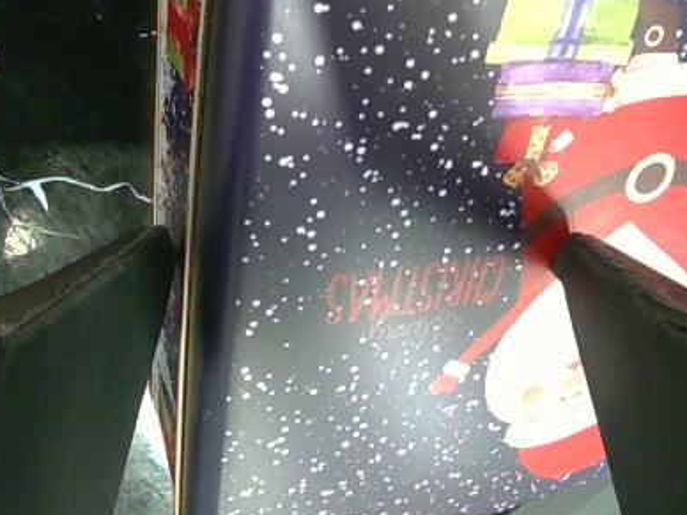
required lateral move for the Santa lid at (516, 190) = right
